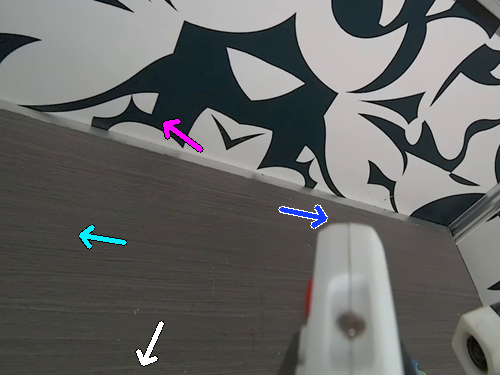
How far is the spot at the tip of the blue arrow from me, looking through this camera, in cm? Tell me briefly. It's about 60.1 centimetres away.
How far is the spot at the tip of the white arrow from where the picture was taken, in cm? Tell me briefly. It's roughly 38.3 centimetres from the lens.
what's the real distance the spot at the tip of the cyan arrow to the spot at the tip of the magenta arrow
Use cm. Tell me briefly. About 18.7 centimetres.
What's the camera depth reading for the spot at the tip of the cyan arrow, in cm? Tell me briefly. Its depth is about 43.7 centimetres.
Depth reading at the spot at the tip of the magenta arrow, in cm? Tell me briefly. 55.3 centimetres from the camera.
